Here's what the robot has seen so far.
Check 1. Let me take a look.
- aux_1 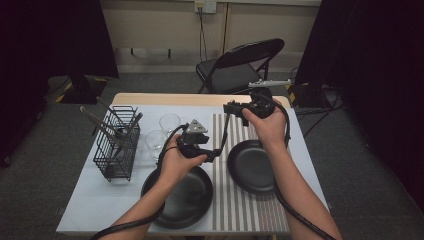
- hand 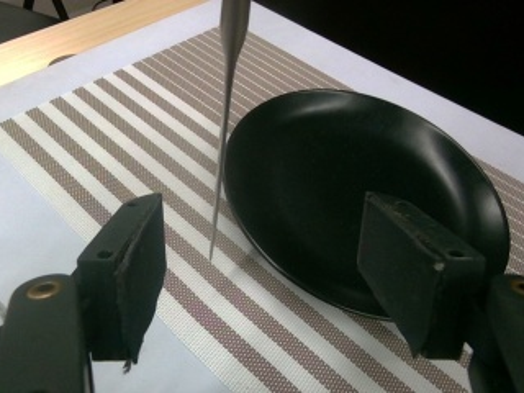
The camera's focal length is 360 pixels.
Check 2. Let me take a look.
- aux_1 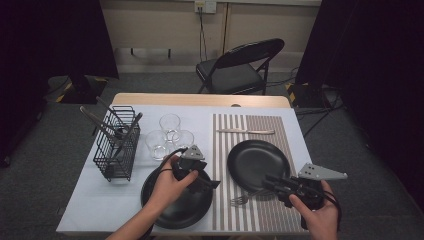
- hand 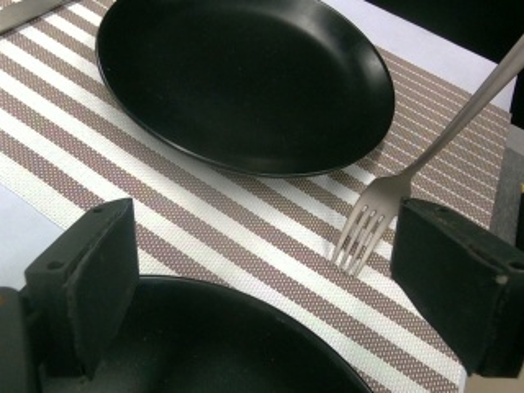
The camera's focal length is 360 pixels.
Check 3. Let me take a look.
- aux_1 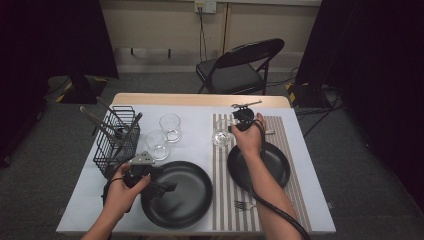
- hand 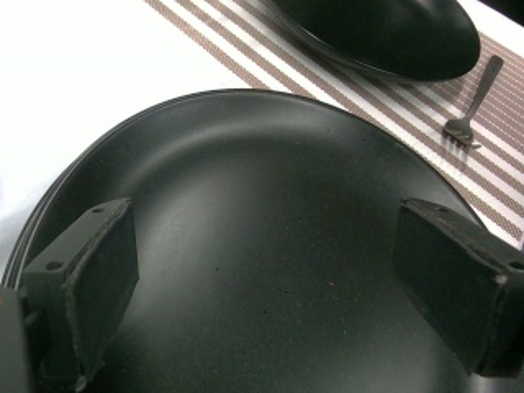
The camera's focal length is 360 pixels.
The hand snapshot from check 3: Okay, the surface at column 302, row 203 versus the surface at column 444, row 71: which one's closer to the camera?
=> surface at column 302, row 203
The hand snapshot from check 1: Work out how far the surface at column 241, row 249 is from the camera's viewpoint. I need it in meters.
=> 0.247
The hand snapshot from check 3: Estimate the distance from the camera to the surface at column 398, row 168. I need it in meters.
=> 0.202
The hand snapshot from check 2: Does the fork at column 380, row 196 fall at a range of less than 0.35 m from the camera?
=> Yes
